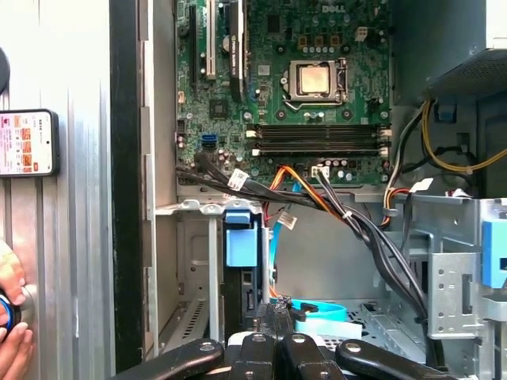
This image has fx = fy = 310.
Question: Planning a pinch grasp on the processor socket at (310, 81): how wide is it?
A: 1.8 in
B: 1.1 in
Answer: A: 1.8 in

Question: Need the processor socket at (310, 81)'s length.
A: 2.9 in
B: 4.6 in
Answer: A: 2.9 in

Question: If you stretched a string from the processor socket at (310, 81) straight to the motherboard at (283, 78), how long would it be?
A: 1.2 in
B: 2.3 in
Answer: A: 1.2 in

